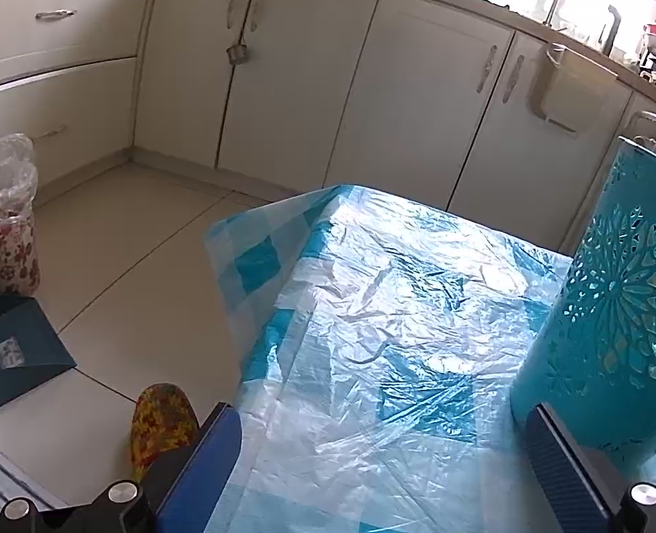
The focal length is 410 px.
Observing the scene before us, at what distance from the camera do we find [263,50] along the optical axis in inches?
43.08

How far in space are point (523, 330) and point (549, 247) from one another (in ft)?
3.296

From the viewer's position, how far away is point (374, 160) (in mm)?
1175

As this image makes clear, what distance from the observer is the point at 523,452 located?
182 mm

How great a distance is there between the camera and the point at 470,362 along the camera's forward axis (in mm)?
236

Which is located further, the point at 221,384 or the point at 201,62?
the point at 201,62

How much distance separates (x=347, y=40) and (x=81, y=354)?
39.19 inches

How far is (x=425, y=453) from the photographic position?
0.562 ft

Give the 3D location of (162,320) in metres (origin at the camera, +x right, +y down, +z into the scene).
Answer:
(-0.343, 0.106, 0.804)

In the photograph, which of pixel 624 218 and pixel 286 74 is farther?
pixel 286 74

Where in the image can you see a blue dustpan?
[14,352]

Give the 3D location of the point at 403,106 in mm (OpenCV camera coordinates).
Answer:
(198, -446, 1075)

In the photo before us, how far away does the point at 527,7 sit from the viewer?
1262 millimetres

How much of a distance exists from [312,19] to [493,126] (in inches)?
23.04

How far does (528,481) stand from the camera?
0.166m

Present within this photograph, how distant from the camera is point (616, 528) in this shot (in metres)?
0.053

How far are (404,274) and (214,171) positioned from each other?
3.828 ft

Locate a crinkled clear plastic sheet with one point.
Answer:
[404, 318]
